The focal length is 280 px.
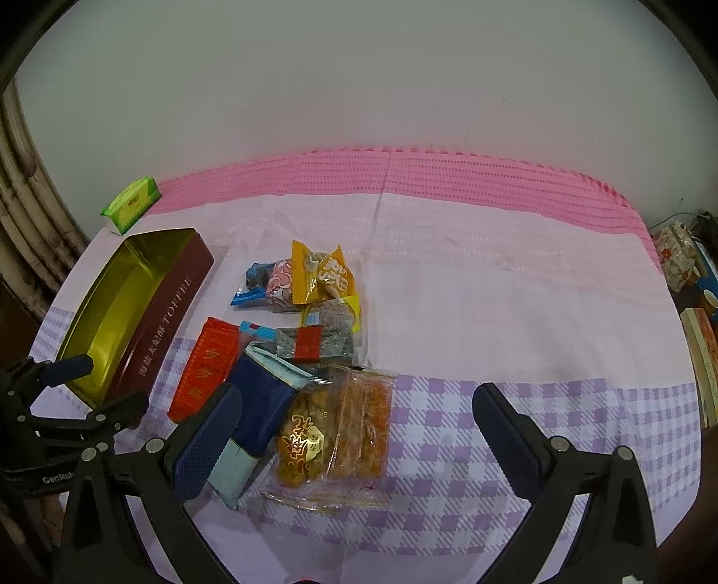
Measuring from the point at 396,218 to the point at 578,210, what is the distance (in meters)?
0.293

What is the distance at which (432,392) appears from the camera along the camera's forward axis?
0.198 m

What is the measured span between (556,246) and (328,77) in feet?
1.359

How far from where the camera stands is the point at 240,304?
267mm

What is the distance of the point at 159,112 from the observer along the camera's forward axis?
373mm

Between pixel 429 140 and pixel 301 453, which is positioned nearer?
pixel 301 453

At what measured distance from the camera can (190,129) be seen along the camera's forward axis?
41.7cm

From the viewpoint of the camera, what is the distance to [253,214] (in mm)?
358

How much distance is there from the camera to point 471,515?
0.140m

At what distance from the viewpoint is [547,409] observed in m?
0.173

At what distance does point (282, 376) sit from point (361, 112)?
0.420m

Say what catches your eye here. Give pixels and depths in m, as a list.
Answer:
- gold tin [171,306]: 0.246 m

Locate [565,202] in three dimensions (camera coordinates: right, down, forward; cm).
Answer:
(32.1, -15.9, 31.3)

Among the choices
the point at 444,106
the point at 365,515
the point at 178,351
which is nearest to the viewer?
the point at 365,515

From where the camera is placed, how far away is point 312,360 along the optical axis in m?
0.191

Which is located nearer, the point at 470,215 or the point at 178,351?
the point at 178,351

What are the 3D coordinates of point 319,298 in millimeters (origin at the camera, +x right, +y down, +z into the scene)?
(-31, -7, 231)

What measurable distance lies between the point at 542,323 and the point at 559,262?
0.319ft
